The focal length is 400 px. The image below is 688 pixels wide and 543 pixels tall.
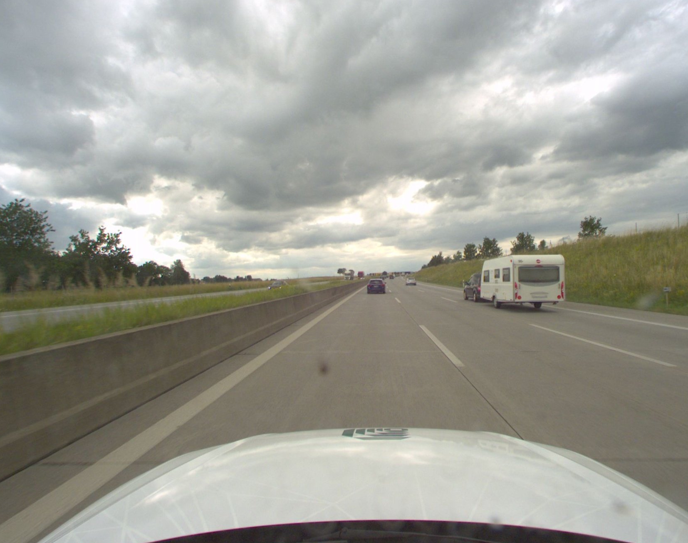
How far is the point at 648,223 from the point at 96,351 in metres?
42.6

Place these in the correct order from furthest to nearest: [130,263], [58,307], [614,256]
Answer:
[130,263]
[614,256]
[58,307]

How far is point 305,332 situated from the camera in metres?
11.5

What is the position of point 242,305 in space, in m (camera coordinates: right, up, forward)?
(-2.46, -0.84, 10.14)

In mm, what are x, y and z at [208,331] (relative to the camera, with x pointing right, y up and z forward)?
(-2461, -1094, 7562)

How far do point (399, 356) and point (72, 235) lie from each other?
54.5m

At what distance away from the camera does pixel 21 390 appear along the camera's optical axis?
365 cm

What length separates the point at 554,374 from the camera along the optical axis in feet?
19.4

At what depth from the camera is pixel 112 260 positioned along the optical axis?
165ft

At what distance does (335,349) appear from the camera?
8747mm

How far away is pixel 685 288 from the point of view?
1941cm

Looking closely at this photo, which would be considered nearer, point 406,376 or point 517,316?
point 406,376

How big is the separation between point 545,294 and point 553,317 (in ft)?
5.34

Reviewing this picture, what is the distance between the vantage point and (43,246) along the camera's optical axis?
42.2 metres

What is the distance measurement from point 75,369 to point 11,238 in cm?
4501

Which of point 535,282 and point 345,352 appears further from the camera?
point 535,282

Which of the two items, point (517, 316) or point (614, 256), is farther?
point (614, 256)

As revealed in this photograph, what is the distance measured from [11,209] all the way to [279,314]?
39.9 metres

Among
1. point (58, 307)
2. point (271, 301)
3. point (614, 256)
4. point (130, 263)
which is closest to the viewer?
point (271, 301)

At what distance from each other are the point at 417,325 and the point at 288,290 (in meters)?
5.95

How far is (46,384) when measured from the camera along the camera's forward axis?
3.92 meters

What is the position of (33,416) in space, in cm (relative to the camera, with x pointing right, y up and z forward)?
(-273, -126, 374)

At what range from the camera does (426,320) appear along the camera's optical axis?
14.0 meters
